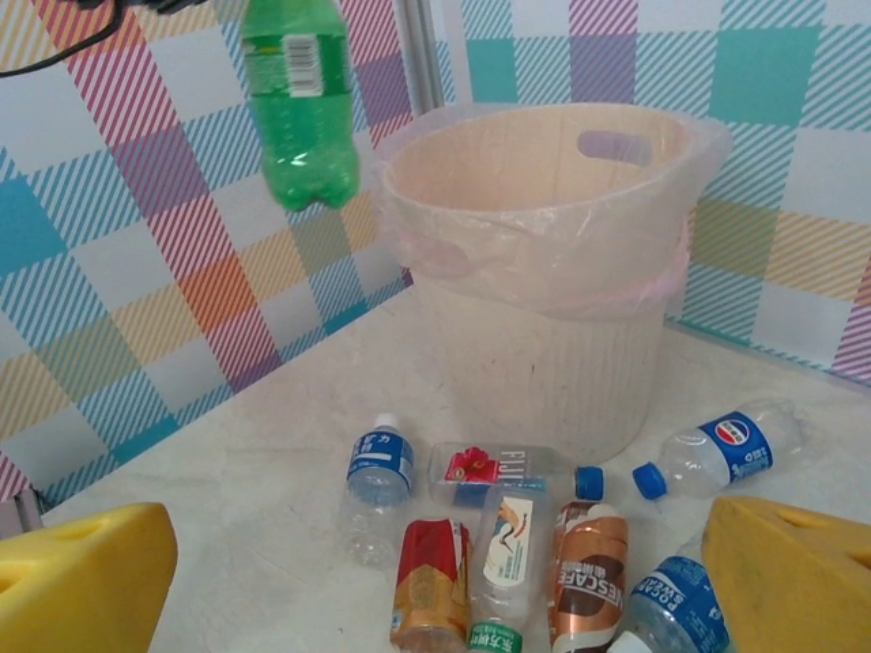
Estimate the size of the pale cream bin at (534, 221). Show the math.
Actual size ≈ 35.1 cm
Opposite edges: (492, 439), (562, 105)
Apparent size = √((562 − 492)² + (439 − 105)²) = 341 px
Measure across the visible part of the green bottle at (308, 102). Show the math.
Actual size ≈ 5.7 cm
Opposite edges: (252, 108), (351, 98)
Apparent size = √((351 − 252)² + (108 − 98)²) = 100 px
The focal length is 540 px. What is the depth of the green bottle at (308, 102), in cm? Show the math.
Distance = focal length × actual size ÷ apparent size = 540 × 5.7 ÷ 100 = 30.8 cm
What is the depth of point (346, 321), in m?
0.911
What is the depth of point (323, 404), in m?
0.692
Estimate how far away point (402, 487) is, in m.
0.525
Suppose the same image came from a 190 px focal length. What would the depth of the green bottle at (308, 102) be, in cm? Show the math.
Distance = focal length × actual size ÷ apparent size = 190 × 5.7 ÷ 100 = 10.8 cm
